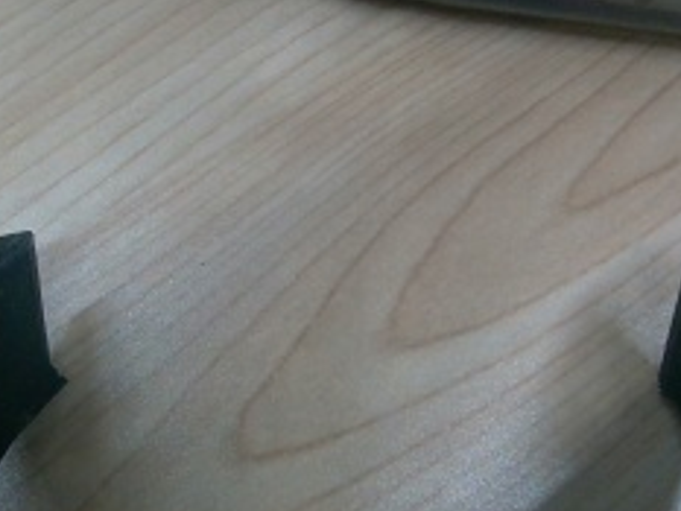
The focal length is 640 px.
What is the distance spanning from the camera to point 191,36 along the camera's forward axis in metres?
0.122

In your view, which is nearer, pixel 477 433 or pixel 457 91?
pixel 477 433

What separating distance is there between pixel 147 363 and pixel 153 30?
6.7 centimetres

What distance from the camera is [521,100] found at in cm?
12.1

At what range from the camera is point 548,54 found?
12.6 cm

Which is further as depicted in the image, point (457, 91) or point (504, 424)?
point (457, 91)

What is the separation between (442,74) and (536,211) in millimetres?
32

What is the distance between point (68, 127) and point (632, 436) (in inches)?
4.20

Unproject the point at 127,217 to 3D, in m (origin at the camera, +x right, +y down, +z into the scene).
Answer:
(-0.037, -0.007, 0.106)

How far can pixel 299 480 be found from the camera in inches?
3.61

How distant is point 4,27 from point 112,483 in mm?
91

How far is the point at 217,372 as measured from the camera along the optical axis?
0.097m

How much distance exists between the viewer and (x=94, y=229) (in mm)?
105

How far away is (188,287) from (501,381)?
0.051 meters

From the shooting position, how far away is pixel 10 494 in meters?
0.088

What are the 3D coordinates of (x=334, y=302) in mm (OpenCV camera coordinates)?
(-1, 7, 103)

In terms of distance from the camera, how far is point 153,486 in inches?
3.54

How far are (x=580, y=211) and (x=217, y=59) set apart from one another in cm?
7.2

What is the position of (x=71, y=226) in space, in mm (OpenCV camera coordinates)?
(-46, -5, 105)

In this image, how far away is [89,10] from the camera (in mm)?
123
